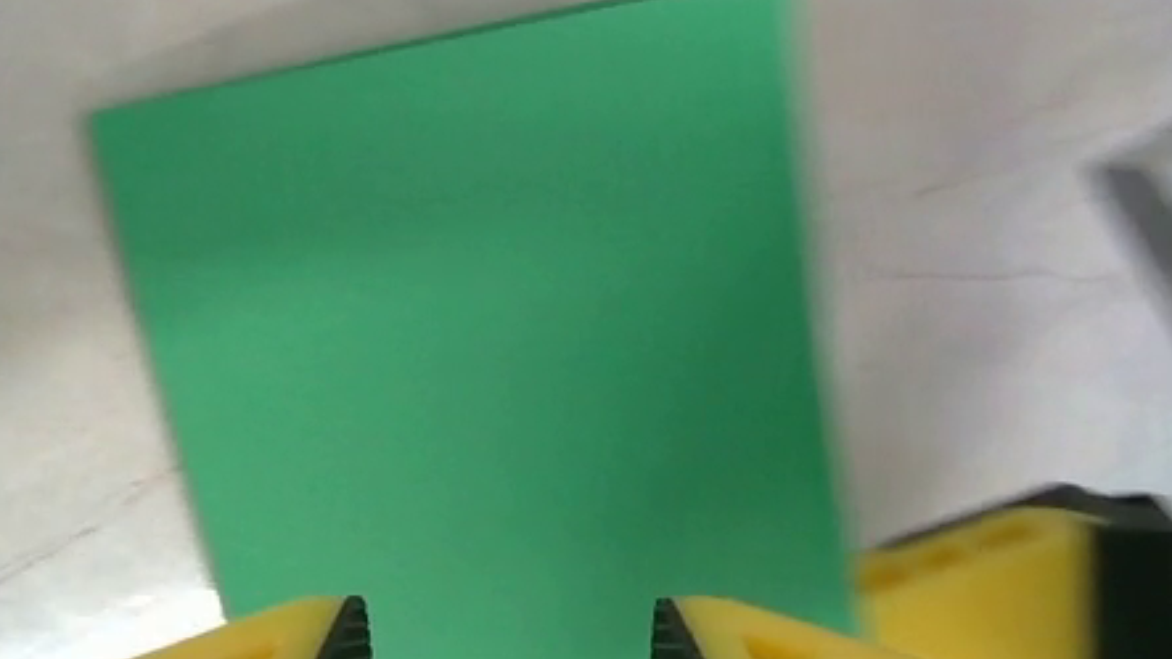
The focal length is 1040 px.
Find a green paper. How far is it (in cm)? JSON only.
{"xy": [472, 303], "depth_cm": 14.2}
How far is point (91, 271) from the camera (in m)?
0.12
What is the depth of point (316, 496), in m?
0.14
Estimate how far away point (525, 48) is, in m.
0.14
